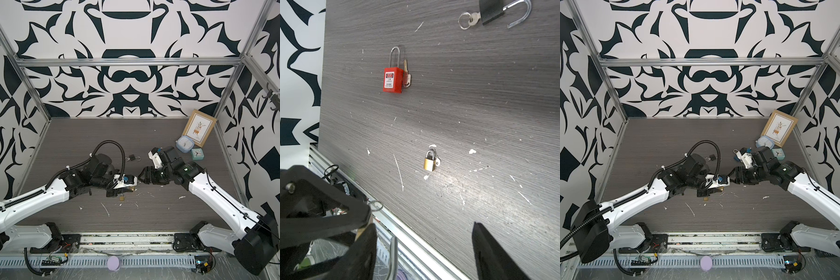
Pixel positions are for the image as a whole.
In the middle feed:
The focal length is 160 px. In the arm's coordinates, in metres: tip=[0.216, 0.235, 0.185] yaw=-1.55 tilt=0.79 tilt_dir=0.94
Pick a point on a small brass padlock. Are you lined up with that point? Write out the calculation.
Small brass padlock: pixel (430, 160)
Spot straight below the gripper: (497, 175)
Offset right in the picture ≈ -0.115 m
Offset up in the picture ≈ 0.012 m
Picture right, in the arm's axes = (cos(yaw), sin(yaw)) = (cos(-1.55), sin(-1.55)) = (0.021, -1.000)
Picture up, in the arm's axes = (-sin(yaw), cos(yaw)) = (1.000, 0.021)
Move = offset right · picture right + offset up · picture up = -0.115 · (0.021, -1.000) + 0.012 · (1.000, 0.021) = (0.010, 0.115) m
New position = tip + move = (0.216, 0.235) + (0.010, 0.115) = (0.226, 0.350) m
Length of the move = √(0.010² + 0.115²) = 0.115 m
Lined up (within 0.02 m)? 0.115 ≥ 0.02, so no
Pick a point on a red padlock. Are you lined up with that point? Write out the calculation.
Red padlock: pixel (392, 78)
Spot straight below the gripper: (497, 175)
Offset right in the picture ≈ -0.198 m
Offset up in the picture ≈ 0.167 m
Picture right, in the arm's axes = (cos(yaw), sin(yaw)) = (cos(-1.55), sin(-1.55)) = (0.021, -1.000)
Picture up, in the arm's axes = (-sin(yaw), cos(yaw)) = (1.000, 0.021)
Move = offset right · picture right + offset up · picture up = -0.198 · (0.021, -1.000) + 0.167 · (1.000, 0.021) = (0.163, 0.202) m
New position = tip + move = (0.216, 0.235) + (0.163, 0.202) = (0.379, 0.437) m
Length of the move = √(0.163² + 0.202²) = 0.260 m
Lined up (within 0.02 m)? 0.260 ≥ 0.02, so no
